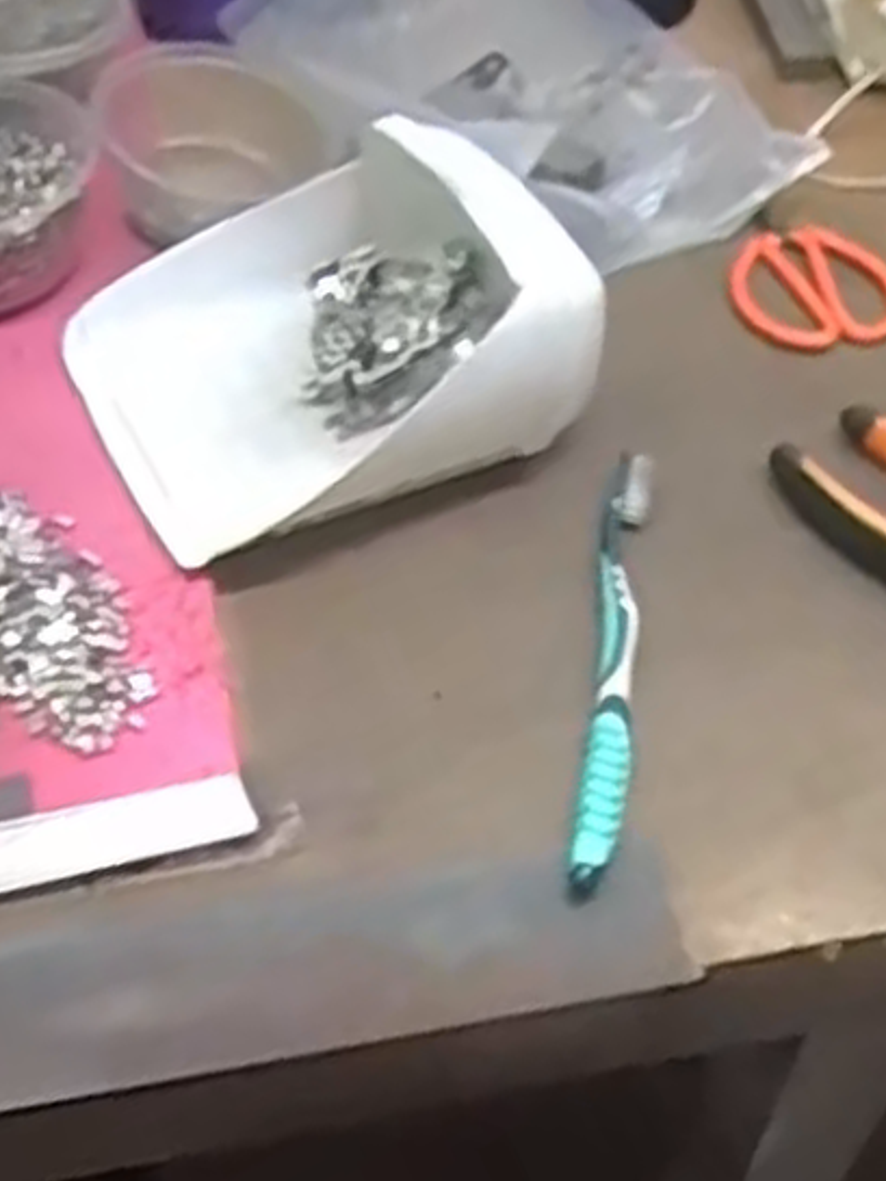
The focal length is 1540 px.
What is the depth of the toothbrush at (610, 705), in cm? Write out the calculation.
Opposite edges: (635, 455), (592, 896)
Actual span across the line of sight ≈ 15.0 cm
Span in the image = √((635 - 592)² + (896 - 455)²) = 443 px
Depth = focal length × actual span / span in the image = 1540 × 15.0 / 443 = 52.1 cm
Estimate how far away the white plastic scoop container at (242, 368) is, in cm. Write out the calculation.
Opposite edges: (126, 491), (559, 225)
Actual span across the line of sight ≈ 19.3 cm
Span in the image = √((559 - 126)² + (491 - 225)²) = 508 px
Depth = focal length × actual span / span in the image = 1540 × 19.3 / 508 = 58.5 cm
